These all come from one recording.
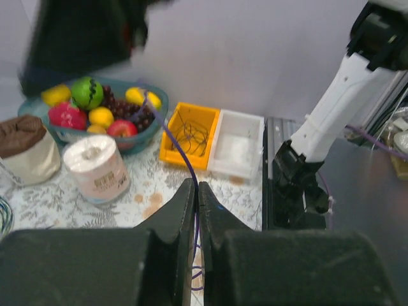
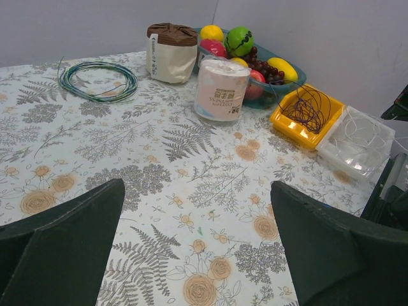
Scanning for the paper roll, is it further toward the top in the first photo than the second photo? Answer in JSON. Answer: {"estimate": "no"}
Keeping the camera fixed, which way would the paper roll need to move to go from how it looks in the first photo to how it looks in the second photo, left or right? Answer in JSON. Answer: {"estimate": "right"}
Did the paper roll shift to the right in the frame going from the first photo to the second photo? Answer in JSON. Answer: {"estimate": "yes"}
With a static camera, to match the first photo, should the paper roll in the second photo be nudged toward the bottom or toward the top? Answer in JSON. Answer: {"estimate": "toward the bottom"}
